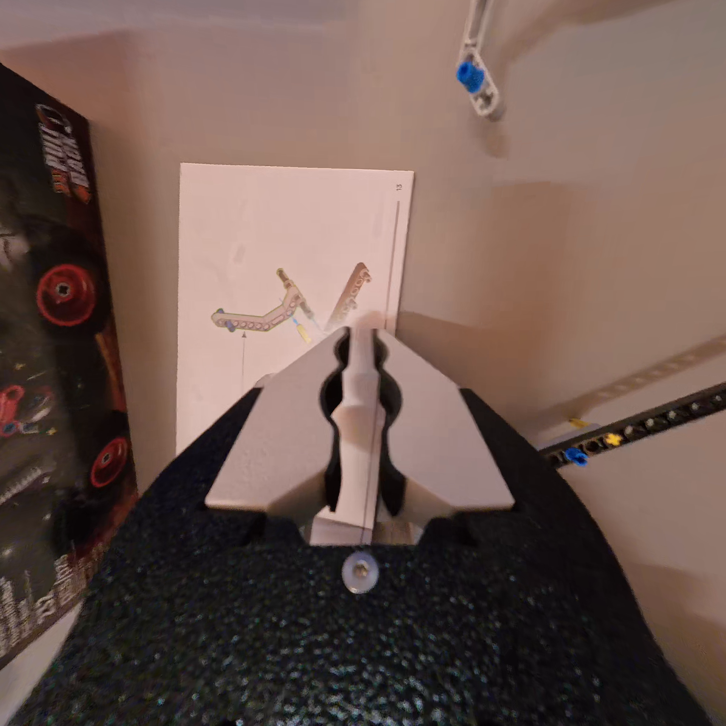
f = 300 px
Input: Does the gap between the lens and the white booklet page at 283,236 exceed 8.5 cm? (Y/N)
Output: Y
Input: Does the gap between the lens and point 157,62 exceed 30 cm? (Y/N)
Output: N
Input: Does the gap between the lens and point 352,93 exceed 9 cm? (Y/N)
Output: Y
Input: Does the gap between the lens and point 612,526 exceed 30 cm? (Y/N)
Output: N
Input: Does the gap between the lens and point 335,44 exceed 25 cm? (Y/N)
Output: N
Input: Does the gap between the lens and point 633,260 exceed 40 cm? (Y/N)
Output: N
